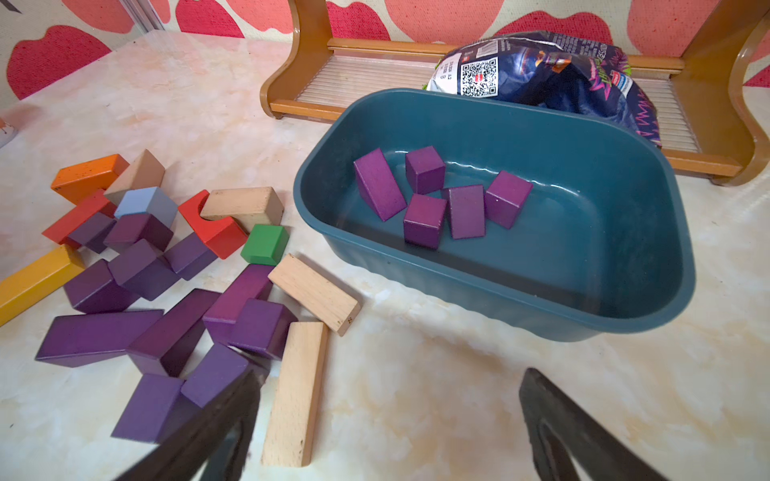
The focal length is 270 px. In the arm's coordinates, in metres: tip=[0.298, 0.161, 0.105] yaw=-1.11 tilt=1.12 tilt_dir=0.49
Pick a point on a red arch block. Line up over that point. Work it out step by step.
Red arch block: at (216, 233)
Going straight down, the gripper lands at: (399, 415)
Offset right in the image ≈ -0.152 m
Offset up in the image ≈ 0.120 m
Image right, in the arm's axes = (cos(yaw), sin(yaw)) = (cos(-1.11), sin(-1.11)) = (0.445, -0.896)
Image up, in the arm's axes = (-sin(yaw), cos(yaw)) = (0.896, 0.445)
Move = offset right * image right + offset up * image up = -0.152 * (0.445, -0.896) + 0.120 * (0.896, 0.445) = (0.040, 0.190) m
New position = tip + move = (0.298, 0.161) + (0.040, 0.190) = (0.338, 0.351) m
Distance to move = sqrt(0.040^2 + 0.190^2) = 0.194 m
Lined up to begin with (within 0.02 m)? 0.194 >= 0.02, so no
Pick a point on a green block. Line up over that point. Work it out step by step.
Green block: at (266, 245)
Going straight down, the gripper lands at: (399, 415)
Offset right in the image ≈ -0.111 m
Offset up in the image ≈ 0.116 m
Image right, in the arm's axes = (cos(yaw), sin(yaw)) = (cos(-1.11), sin(-1.11)) = (0.445, -0.896)
Image up, in the arm's axes = (-sin(yaw), cos(yaw)) = (0.896, 0.445)
Move = offset right * image right + offset up * image up = -0.111 * (0.445, -0.896) + 0.116 * (0.896, 0.445) = (0.055, 0.151) m
New position = tip + move = (0.298, 0.161) + (0.055, 0.151) = (0.353, 0.312) m
Distance to move = sqrt(0.055^2 + 0.151^2) = 0.161 m
Lined up to begin with (within 0.02 m)? 0.161 >= 0.02, so no
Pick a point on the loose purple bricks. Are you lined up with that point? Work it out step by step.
Loose purple bricks: at (99, 336)
Going straight down, the gripper lands at: (399, 415)
Offset right in the image ≈ -0.219 m
Offset up in the image ≈ 0.045 m
Image right, in the arm's axes = (cos(yaw), sin(yaw)) = (cos(-1.11), sin(-1.11)) = (0.445, -0.896)
Image up, in the arm's axes = (-sin(yaw), cos(yaw)) = (0.896, 0.445)
Move = offset right * image right + offset up * image up = -0.219 * (0.445, -0.896) + 0.045 * (0.896, 0.445) = (-0.057, 0.216) m
New position = tip + move = (0.298, 0.161) + (-0.057, 0.216) = (0.241, 0.377) m
Distance to move = sqrt((-0.057)^2 + 0.216^2) = 0.223 m
Lined up (within 0.02 m)? 0.223 >= 0.02, so no
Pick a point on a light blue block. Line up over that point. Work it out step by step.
Light blue block: at (146, 202)
Going straight down, the gripper lands at: (399, 415)
Offset right in the image ≈ -0.232 m
Offset up in the image ≈ 0.155 m
Image right, in the arm's axes = (cos(yaw), sin(yaw)) = (cos(-1.11), sin(-1.11)) = (0.445, -0.896)
Image up, in the arm's axes = (-sin(yaw), cos(yaw)) = (0.896, 0.445)
Move = offset right * image right + offset up * image up = -0.232 * (0.445, -0.896) + 0.155 * (0.896, 0.445) = (0.036, 0.277) m
New position = tip + move = (0.298, 0.161) + (0.036, 0.277) = (0.334, 0.438) m
Distance to move = sqrt(0.036^2 + 0.277^2) = 0.279 m
Lined up to begin with (within 0.02 m)? 0.279 >= 0.02, so no
